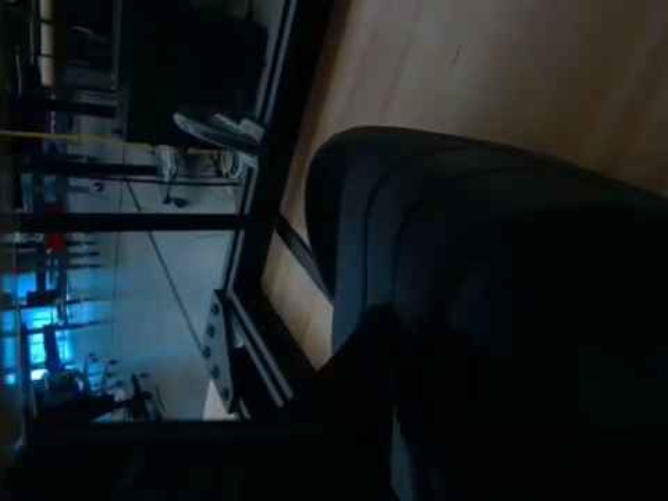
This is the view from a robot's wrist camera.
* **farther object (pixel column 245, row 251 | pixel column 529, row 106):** pixel column 245, row 251
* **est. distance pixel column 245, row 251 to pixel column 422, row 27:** 16 cm
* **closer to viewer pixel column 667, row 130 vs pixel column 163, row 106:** pixel column 667, row 130
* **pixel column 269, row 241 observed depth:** 27 cm
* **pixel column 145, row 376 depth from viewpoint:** 401 cm
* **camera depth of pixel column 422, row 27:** 17 cm
